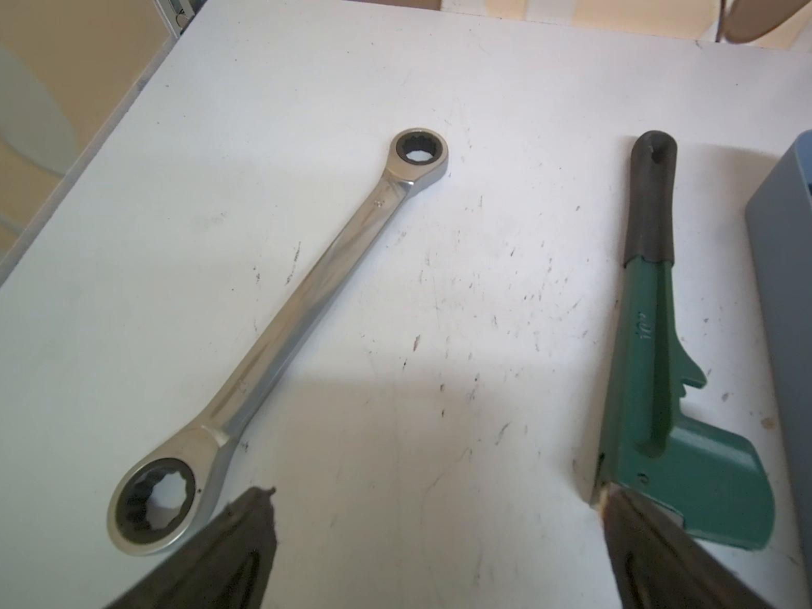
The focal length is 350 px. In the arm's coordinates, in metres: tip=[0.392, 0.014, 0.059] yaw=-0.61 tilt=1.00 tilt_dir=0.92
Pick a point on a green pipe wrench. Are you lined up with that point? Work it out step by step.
Green pipe wrench: at (646, 350)
Spot straight below the gripper: (433, 512)
Error right in the image ≈ 0.096 m
Error up in the image ≈ 0.061 m
Image right, in the arm's axes = (cos(yaw), sin(yaw)) = (cos(-0.61), sin(-0.61)) = (0.820, -0.573)
Image up, in the arm's axes = (-sin(yaw), cos(yaw)) = (0.573, 0.820)
Move = error right × image right + error up × image up = 0.096 × (0.820, -0.573) + 0.061 × (0.573, 0.820) = (0.114, -0.005) m
Goal = tip + move = (0.392, 0.014) + (0.114, -0.005) = (0.506, 0.009) m
Length of the move = √(0.114² + (-0.005)²) = 0.114 m
Lined up (within 0.02 m)? 0.114 ≥ 0.02, so no
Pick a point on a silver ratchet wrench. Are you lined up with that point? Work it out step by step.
Silver ratchet wrench: at (292, 322)
Spot straight below the gripper: (433, 512)
Error right in the image ≈ -0.068 m
Error up in the image ≈ 0.073 m
Image right, in the arm's axes = (cos(yaw), sin(yaw)) = (cos(-0.61), sin(-0.61)) = (0.820, -0.573)
Image up, in the arm's axes = (-sin(yaw), cos(yaw)) = (0.573, 0.820)
Move = error right × image right + error up × image up = -0.068 × (0.820, -0.573) + 0.073 × (0.573, 0.820) = (-0.014, 0.099) m
Goal = tip + move = (0.392, 0.014) + (-0.014, 0.099) = (0.378, 0.113) m
Length of the move = √((-0.014)² + 0.099²) = 0.100 m
Lined up (within 0.02 m)? 0.100 ≥ 0.02, so no
